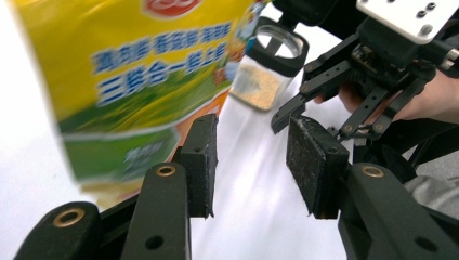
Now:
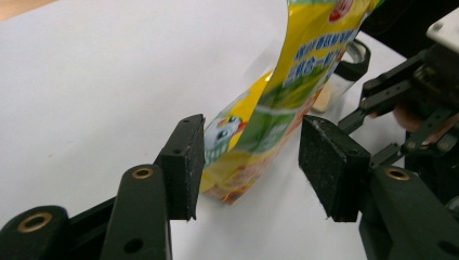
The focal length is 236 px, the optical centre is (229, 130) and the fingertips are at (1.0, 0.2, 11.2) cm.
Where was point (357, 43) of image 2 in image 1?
[295, 37]
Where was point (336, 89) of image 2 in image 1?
[278, 86]
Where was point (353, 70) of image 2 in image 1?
[288, 66]
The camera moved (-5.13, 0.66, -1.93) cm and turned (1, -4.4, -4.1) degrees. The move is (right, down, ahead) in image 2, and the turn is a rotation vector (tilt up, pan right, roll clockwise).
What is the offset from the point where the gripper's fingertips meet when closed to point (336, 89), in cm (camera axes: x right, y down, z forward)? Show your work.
Match in image 1: (278, 86)
Lens distortion: small
Without the rotation = (278, 86) rotated by (-1, 4.4, 4.1) degrees = (300, 94)
Parallax in x = 300 - 336 = -36 px
Pixels from centre = 300 - 229 = 71 px
Depth = (focal length * move right - pixels from centre * move ahead) / parallax = (236 * (-5.13) - 71 * (-1.93)) / (-36) = (-1210.68 - (-137.03)) / (-36) = -1073.65 / (-36) = 29.8 cm
Right of the camera = (x - centre x) * depth / focal length = (336 - 229) * 29.8 / 236 = 13.5 cm
Down from the camera = (y - centre y) * depth / focal length = (89 - 130) * 29.8 / 236 = -5.2 cm
Offset = (right, down, depth) - fingertips = (13.5, -5.2, 29.8) - (1.0, 0.2, 11.2) = (12.5, -5.4, 18.6) cm
Would the fingertips close on that exact spot? no
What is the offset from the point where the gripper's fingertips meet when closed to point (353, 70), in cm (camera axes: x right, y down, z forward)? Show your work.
Match in image 1: (288, 66)
Lens distortion: small
Without the rotation = (288, 66) rotated by (-1, 4.4, 4.1) degrees = (312, 74)
Parallax in x = 312 - 353 = -41 px
Pixels from centre = 312 - 229 = 83 px
Depth = (focal length * move right - pixels from centre * move ahead) / parallax = (236 * (-5.13) - 83 * (-1.93)) / (-41) = (-1210.68 - (-160.19)) / (-41) = -1050.49 / (-41) = 25.6 cm
Right of the camera = (x - centre x) * depth / focal length = (353 - 229) * 25.6 / 236 = 13.5 cm
Down from the camera = (y - centre y) * depth / focal length = (70 - 130) * 25.6 / 236 = -6.5 cm
Offset = (right, down, depth) - fingertips = (13.5, -6.5, 25.6) - (1.0, 0.2, 11.2) = (12.5, -6.7, 14.4) cm
Would the fingertips close on that exact spot? no
